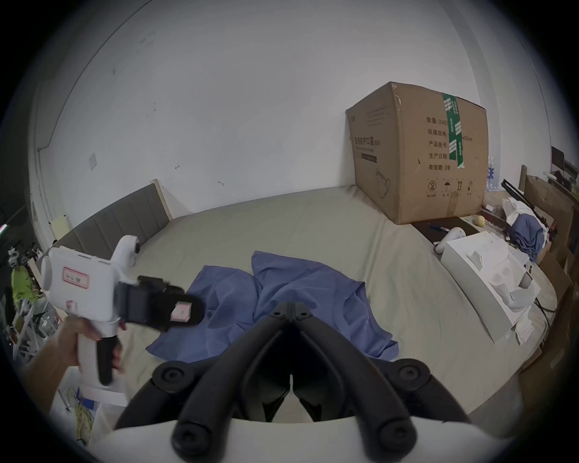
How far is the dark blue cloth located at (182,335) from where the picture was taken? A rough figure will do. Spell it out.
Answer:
Three hundred millimetres
